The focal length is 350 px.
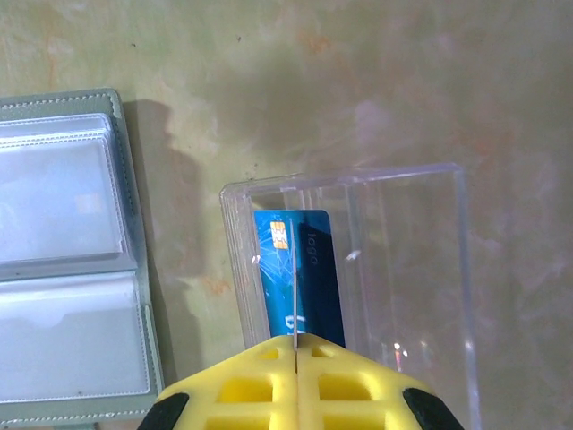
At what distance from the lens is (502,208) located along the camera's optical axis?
0.166 m

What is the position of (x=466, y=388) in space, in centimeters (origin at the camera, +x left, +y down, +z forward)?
(-9.2, 9.0, 17.9)

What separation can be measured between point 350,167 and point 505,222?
3.16 inches

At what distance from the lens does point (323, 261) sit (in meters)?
0.124

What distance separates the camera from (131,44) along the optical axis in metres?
0.157

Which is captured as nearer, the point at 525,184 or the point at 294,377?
the point at 294,377

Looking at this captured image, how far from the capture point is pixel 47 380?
170 mm

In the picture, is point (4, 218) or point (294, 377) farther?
point (4, 218)

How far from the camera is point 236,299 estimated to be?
17.3 cm

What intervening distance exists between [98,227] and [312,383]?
129 millimetres

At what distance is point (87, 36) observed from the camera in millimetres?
156

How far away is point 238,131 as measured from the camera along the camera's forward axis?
0.531 feet

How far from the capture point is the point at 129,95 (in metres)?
0.160

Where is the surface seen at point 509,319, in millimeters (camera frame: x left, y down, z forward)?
(-111, 52, 174)

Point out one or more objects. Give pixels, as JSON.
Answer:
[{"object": "thin card", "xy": [292, 287]}, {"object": "blue credit card", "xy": [309, 269]}, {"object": "clear box", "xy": [358, 175]}]

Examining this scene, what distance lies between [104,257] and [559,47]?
0.745 feet

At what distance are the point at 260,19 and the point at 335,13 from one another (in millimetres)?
33
